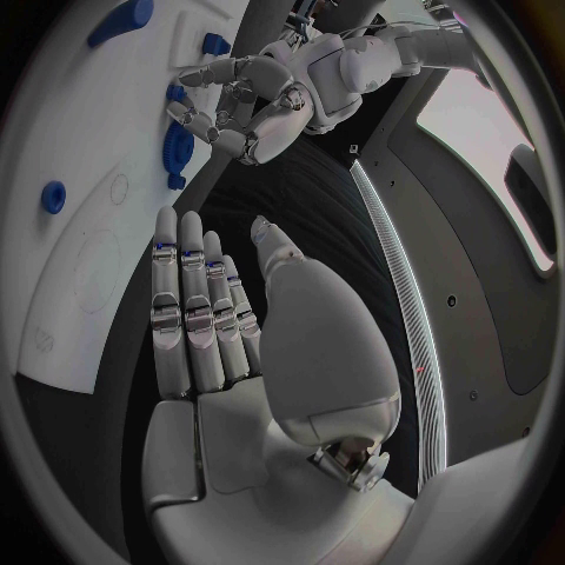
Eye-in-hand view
Question: Range to the surface at x=151, y=215?
Answer: 158mm from the camera.

Question: Which has the larger distance to the camera, the surface at x=152, y=145 or the surface at x=147, y=206?
Answer: Farther: the surface at x=147, y=206

Question: Let me check the distance from the surface at x=151, y=215 to the surface at x=164, y=174.
Answer: Looks like 45mm.

